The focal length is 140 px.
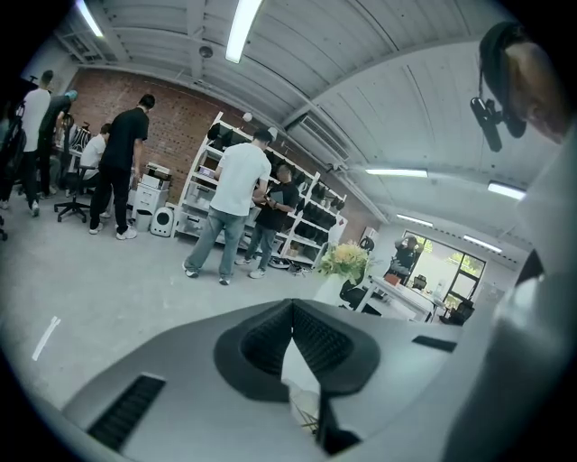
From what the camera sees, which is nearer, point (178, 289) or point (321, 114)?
point (178, 289)

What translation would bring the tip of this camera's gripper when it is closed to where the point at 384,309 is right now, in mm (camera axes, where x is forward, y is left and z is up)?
(891, -886, -664)

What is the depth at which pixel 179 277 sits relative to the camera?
1138 millimetres

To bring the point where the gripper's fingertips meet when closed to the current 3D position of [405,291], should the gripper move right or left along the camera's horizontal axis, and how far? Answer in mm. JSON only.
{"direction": "right", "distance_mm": 1227}

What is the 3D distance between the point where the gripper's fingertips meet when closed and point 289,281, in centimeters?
218.8

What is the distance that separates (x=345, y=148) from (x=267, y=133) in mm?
2139

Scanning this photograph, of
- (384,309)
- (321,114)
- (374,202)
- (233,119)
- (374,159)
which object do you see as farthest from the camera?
(374,202)

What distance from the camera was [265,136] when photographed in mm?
1233

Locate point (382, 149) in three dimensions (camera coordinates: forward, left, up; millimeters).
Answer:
(2046, -1808, 1575)

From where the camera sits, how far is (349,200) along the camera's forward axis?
13.244 ft

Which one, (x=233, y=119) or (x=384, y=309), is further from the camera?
(x=233, y=119)

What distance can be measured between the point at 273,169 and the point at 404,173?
2.29m

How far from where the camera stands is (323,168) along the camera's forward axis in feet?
10.76

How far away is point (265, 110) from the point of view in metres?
2.32

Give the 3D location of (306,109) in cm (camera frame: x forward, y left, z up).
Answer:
(174.3, -30.7, 197.2)

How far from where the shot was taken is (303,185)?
2.54 m

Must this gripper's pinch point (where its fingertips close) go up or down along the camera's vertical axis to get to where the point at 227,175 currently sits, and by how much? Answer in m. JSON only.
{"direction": "up", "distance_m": 0.578}

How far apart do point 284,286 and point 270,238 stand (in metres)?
0.76

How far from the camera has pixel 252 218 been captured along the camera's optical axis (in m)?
2.17

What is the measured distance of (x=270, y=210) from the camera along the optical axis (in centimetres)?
176.2

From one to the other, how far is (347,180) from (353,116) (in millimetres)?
1783

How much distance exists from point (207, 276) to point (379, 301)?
1.85 metres

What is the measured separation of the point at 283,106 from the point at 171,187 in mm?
2554

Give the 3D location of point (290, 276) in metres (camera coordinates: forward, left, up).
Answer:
(2.347, -0.050, -0.801)

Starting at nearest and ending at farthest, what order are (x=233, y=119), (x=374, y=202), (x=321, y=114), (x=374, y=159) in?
(x=321, y=114), (x=233, y=119), (x=374, y=159), (x=374, y=202)

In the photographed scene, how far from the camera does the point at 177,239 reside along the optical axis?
170.4 cm

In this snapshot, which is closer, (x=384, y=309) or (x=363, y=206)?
(x=384, y=309)
